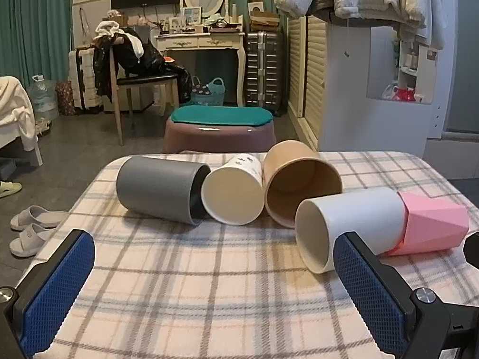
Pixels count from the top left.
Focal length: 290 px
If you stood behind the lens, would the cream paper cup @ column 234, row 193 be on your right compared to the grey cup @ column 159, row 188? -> yes
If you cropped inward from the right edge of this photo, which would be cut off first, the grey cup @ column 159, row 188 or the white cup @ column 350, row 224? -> the white cup
